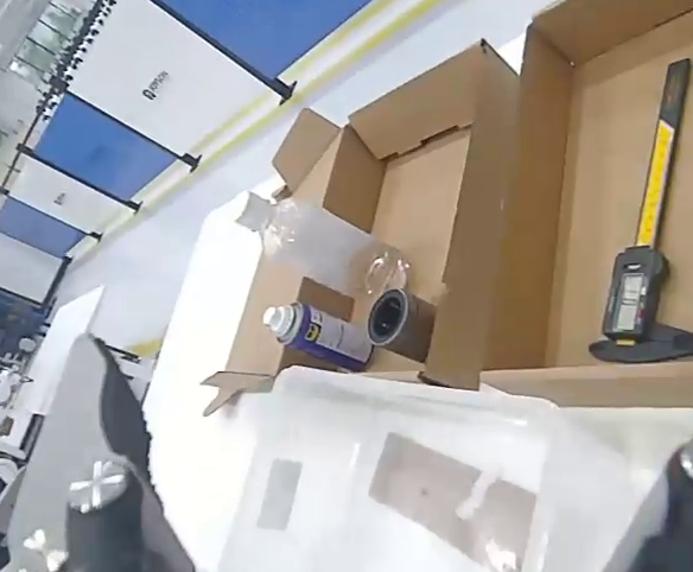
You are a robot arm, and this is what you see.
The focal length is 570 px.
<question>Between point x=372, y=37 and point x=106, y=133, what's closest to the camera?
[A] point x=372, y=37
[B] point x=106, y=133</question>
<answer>A</answer>
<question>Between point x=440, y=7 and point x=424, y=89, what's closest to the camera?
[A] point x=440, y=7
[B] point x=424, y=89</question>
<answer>B</answer>
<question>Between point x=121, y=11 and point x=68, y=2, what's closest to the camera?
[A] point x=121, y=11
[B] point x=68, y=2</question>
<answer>A</answer>
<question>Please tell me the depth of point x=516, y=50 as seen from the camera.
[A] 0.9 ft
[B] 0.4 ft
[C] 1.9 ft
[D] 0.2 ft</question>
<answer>C</answer>
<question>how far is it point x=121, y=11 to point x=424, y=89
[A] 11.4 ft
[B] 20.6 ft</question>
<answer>A</answer>
